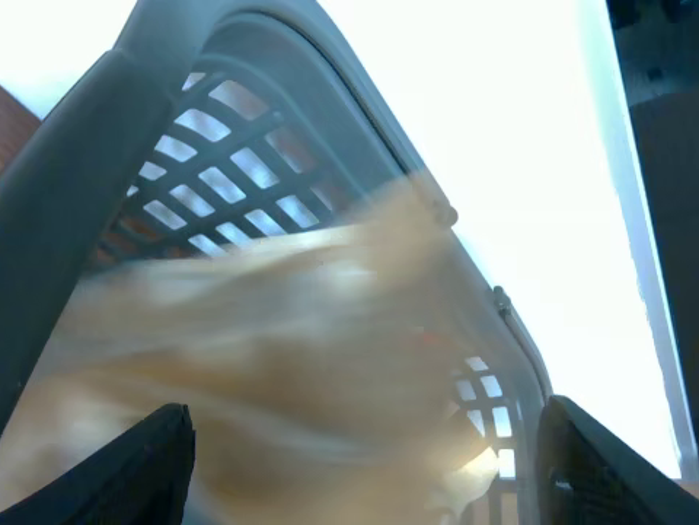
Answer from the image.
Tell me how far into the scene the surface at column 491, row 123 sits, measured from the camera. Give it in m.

approx. 0.306 meters

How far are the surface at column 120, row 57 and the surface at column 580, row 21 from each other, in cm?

approx. 24.0 centimeters

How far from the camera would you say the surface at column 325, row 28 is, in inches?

approx. 7.1 inches

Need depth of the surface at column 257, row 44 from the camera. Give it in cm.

approx. 17.5 centimeters

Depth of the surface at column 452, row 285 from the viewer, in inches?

approx. 12.1 inches

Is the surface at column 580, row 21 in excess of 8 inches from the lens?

yep

